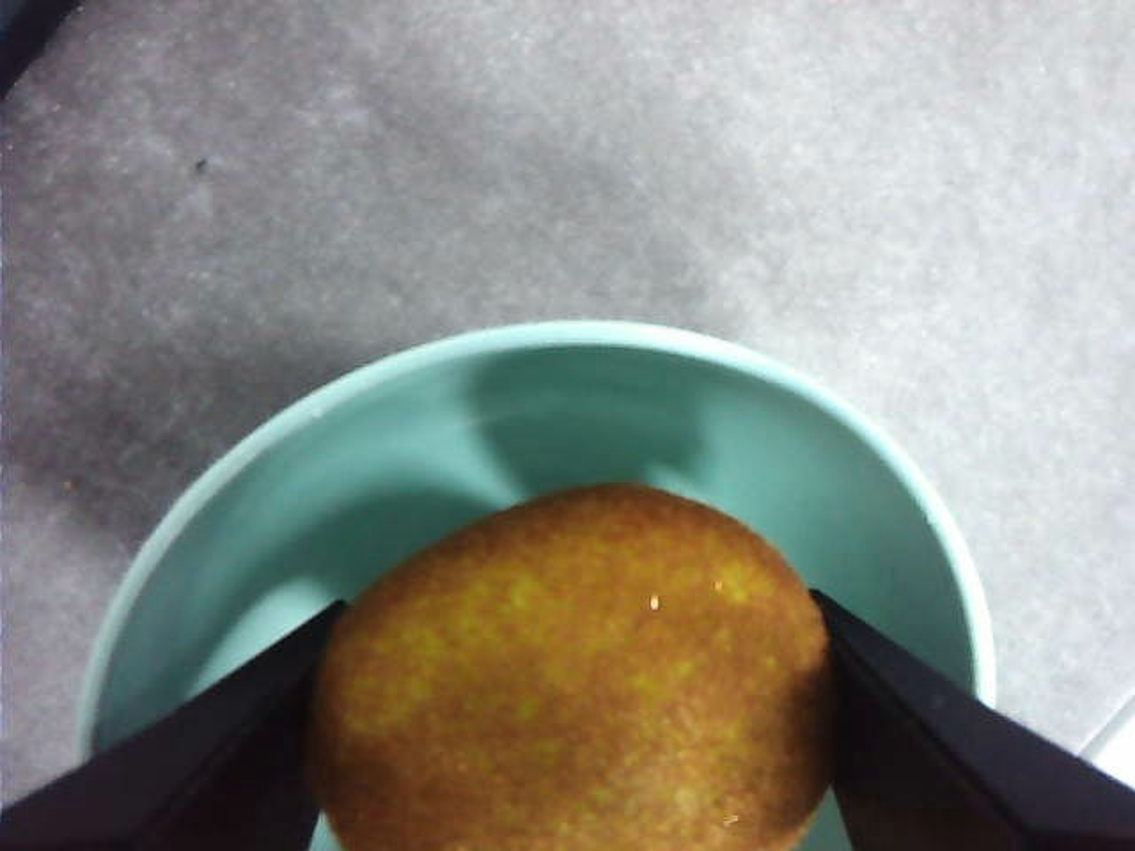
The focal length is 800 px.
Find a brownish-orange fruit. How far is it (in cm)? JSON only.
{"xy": [596, 669], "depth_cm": 8.4}
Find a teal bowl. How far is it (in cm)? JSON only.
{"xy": [463, 426], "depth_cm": 13.9}
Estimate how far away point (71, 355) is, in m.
0.14
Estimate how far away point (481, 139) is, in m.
0.14
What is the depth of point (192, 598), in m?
0.11
